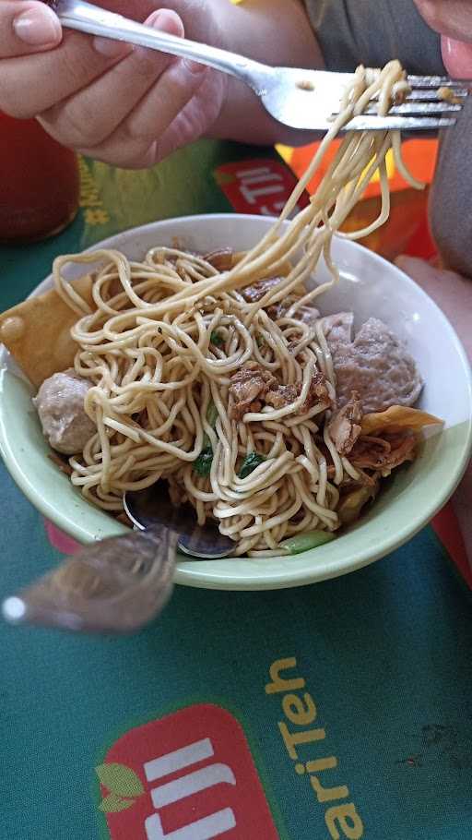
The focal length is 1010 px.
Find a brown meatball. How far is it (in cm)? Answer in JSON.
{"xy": [64, 412], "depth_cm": 37.5}
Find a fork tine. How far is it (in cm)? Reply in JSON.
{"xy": [397, 123], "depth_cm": 35.0}
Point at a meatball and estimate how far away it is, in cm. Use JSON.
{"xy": [371, 365], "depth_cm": 39.3}
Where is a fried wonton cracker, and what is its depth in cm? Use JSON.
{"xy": [397, 420], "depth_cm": 36.9}
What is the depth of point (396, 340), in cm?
40.5
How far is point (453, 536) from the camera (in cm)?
40.4
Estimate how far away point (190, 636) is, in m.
0.372
